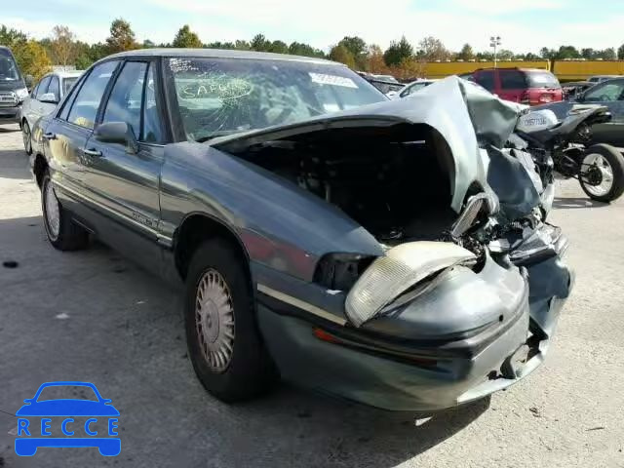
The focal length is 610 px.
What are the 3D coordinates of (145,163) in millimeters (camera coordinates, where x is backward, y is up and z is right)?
(-3373, 391, -920)

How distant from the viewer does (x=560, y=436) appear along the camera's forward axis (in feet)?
8.81

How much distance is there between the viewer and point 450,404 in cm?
225

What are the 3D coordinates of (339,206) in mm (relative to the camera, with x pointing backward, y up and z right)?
(-3096, 141, 141)

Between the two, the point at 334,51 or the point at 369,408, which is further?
the point at 334,51

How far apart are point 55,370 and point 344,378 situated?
5.71 feet

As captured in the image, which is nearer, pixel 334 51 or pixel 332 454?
pixel 332 454

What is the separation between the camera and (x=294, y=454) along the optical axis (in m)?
2.54

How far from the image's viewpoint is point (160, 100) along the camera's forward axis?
346cm

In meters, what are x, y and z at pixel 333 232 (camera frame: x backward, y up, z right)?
(-2.34, 0.01, 0.08)

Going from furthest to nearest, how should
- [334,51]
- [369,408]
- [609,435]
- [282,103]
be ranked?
[334,51], [282,103], [609,435], [369,408]

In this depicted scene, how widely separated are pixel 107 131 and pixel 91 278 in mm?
1615

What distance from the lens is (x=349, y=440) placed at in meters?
2.64

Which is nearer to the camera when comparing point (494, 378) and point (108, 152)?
point (494, 378)

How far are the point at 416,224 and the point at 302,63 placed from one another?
1626mm

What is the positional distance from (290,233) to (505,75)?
1498 centimetres

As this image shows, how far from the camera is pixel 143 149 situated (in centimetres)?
342

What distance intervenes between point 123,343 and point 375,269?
75.8 inches

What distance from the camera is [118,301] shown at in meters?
4.18

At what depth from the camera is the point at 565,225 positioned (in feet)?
21.6

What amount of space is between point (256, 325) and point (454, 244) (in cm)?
91

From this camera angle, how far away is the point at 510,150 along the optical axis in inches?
150

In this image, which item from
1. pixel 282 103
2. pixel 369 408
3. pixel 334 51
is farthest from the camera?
pixel 334 51
